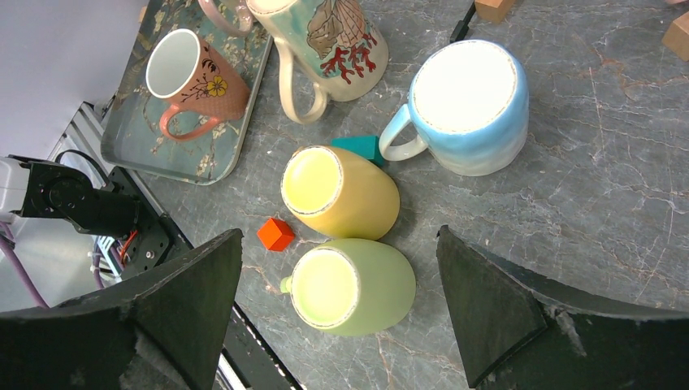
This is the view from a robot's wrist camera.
If the yellow mug at column 340, row 194 and the blue-grey mug at column 465, row 109 were accidentally swapped, on which side of the yellow mug at column 340, row 194 would the blue-grey mug at column 465, row 109 then be, right or left?
A. right
B. left

B

Which side of the yellow mug at column 340, row 194, right or left as the camera sees it, would you poke so that it slides farther from the blue-grey mug at column 465, row 109?
A. left
B. right

B

Measuring in pixels up from the bottom edge of the photo, is the blue-grey mug at column 465, row 109 at a lesser height than the yellow mug at column 340, row 194?
A. yes
B. no

B

